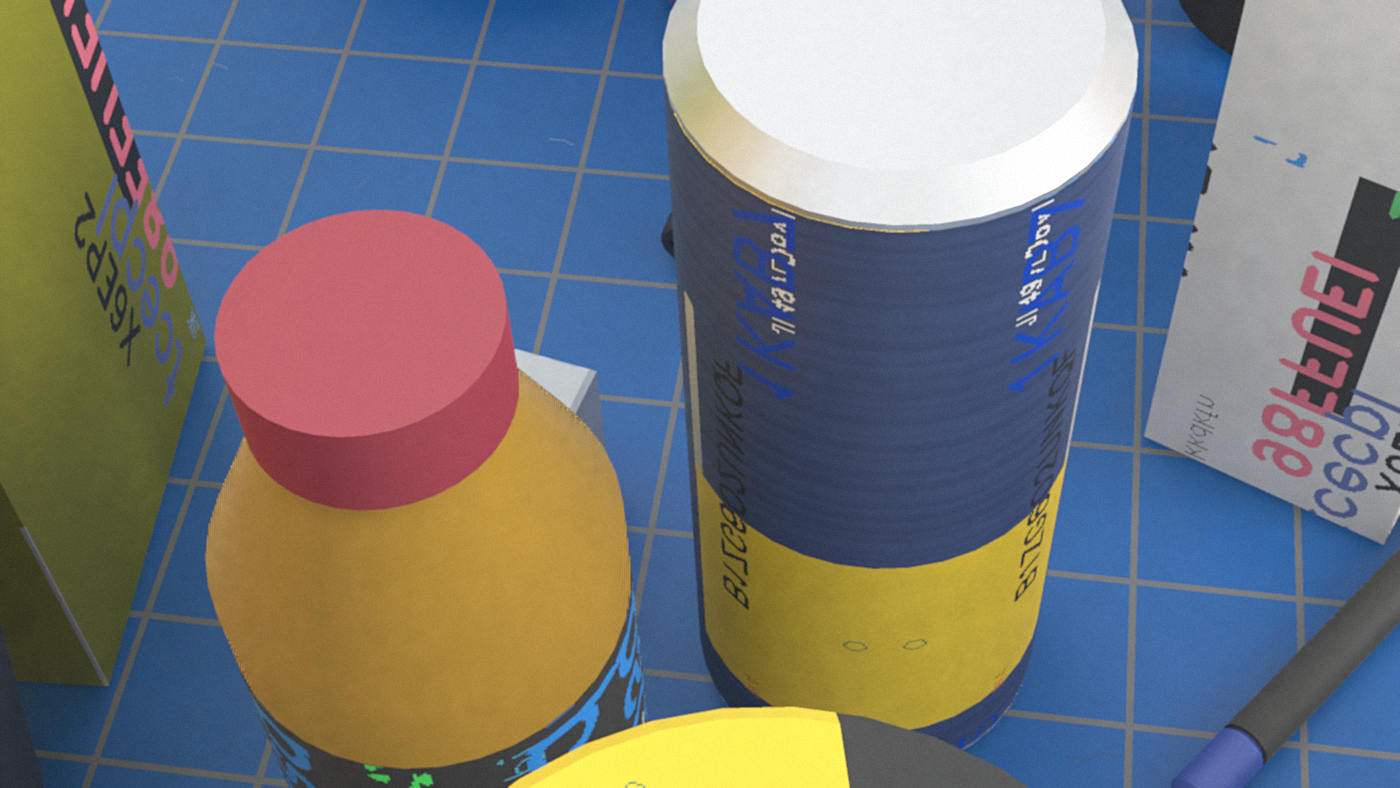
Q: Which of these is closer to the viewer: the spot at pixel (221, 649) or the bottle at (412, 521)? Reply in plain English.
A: Checking the spot at pixel (221, 649) against the bottle at (412, 521), the one with less depth is the bottle at (412, 521).
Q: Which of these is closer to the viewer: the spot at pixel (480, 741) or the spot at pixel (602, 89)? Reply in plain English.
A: Checking the spot at pixel (480, 741) against the spot at pixel (602, 89), the one with less depth is the spot at pixel (480, 741).
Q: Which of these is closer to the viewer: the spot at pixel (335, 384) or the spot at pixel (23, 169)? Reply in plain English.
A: Checking the spot at pixel (335, 384) against the spot at pixel (23, 169), the one with less depth is the spot at pixel (335, 384).
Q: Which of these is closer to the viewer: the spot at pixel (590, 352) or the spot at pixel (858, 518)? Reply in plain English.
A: Checking the spot at pixel (590, 352) against the spot at pixel (858, 518), the one with less depth is the spot at pixel (858, 518).
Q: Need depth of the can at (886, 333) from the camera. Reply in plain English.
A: Relative to the camera, the can at (886, 333) sits at a depth of 9.1 inches.
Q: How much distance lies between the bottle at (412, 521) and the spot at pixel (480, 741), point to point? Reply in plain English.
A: A string stretched from the bottle at (412, 521) to the spot at pixel (480, 741) would measure 1.3 inches.
